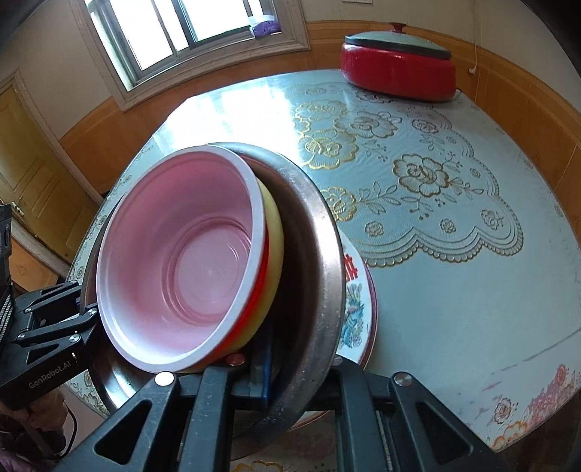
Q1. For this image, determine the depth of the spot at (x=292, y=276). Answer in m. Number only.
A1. 0.094

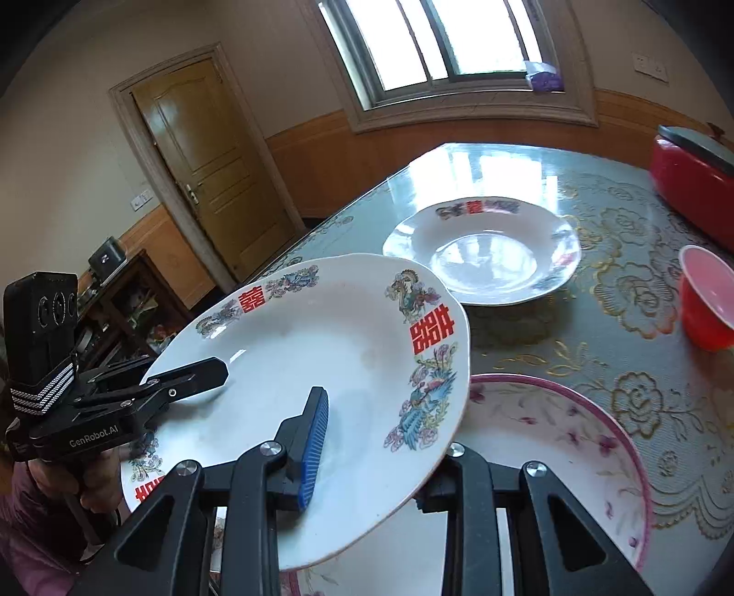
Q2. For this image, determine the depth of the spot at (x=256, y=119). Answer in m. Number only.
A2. 1.936

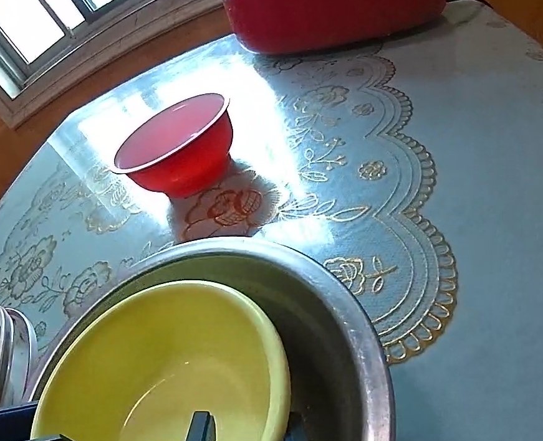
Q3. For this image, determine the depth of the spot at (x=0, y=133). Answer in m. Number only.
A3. 1.698

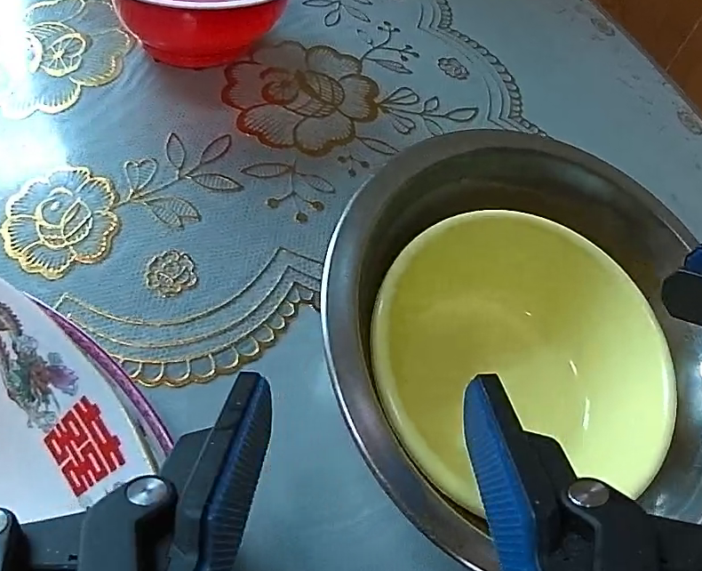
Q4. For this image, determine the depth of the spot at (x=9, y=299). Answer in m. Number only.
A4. 0.135

